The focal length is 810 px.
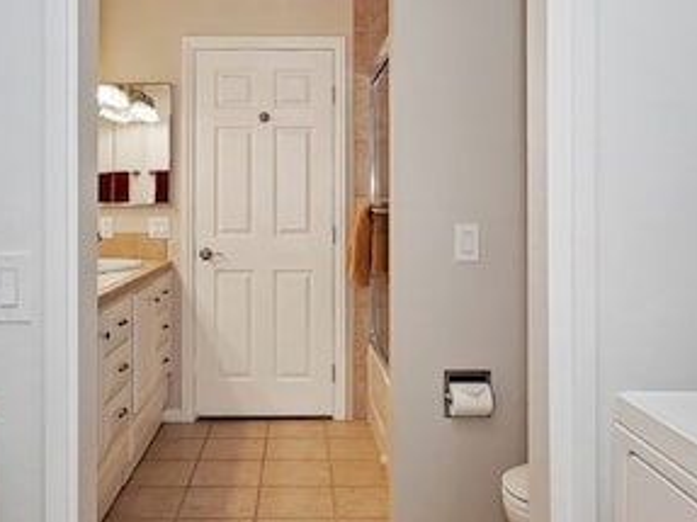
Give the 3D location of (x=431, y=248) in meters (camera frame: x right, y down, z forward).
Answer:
(0.26, -0.04, 2.66)

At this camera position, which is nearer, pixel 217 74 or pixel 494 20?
pixel 494 20

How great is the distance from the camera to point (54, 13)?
137 centimetres

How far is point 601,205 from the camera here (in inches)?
58.0

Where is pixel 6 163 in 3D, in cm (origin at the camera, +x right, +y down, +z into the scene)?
(-61, -17, 139)

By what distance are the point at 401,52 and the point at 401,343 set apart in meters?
0.94

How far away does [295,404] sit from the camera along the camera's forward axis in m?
4.62

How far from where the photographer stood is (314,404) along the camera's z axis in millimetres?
4626

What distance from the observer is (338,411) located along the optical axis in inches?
182

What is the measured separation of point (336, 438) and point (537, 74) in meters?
3.07

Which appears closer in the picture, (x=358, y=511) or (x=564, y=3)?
(x=564, y=3)

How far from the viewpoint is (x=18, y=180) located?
1395 mm

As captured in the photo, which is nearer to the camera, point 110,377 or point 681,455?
point 681,455

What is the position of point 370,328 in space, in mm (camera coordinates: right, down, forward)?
(110, 361, 4447)

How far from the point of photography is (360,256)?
13.4 ft

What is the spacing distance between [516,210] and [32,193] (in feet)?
5.51

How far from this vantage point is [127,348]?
339 cm

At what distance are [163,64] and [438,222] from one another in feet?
7.95

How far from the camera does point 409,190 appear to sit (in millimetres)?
2645

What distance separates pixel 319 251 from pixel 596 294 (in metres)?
3.15

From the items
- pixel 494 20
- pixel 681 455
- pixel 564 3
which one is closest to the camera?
pixel 681 455

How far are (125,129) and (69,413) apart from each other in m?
3.26

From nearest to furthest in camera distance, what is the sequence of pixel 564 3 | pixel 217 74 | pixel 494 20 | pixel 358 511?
pixel 564 3
pixel 494 20
pixel 358 511
pixel 217 74
